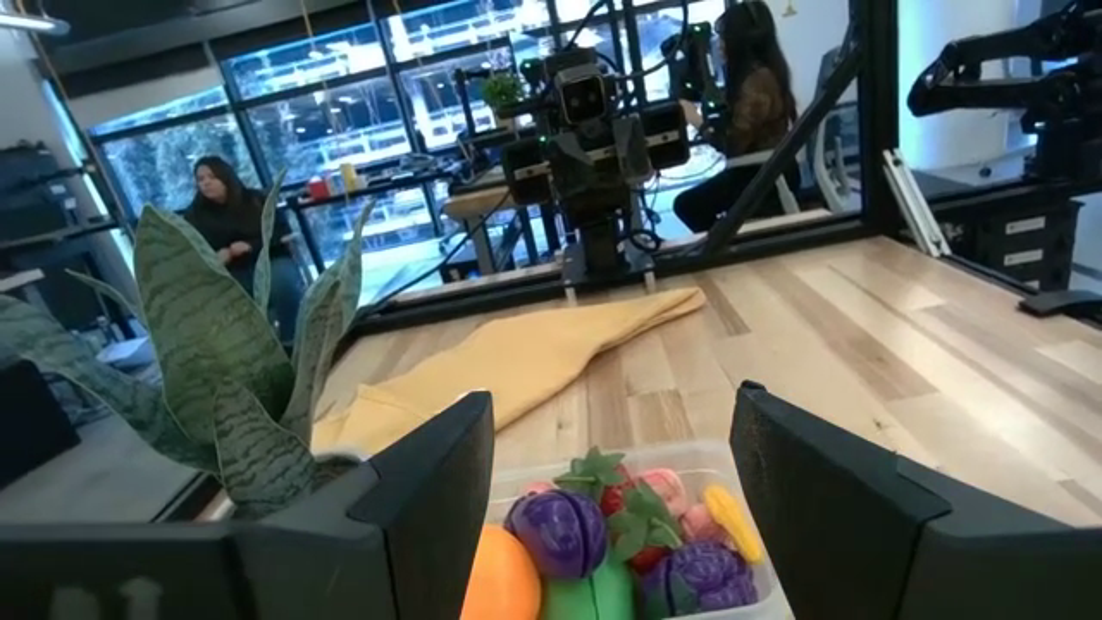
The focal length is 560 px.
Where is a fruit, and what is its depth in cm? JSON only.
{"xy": [557, 522], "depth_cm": 24.0}
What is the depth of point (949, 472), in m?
0.325
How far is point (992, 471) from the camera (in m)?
0.318
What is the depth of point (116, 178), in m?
4.218
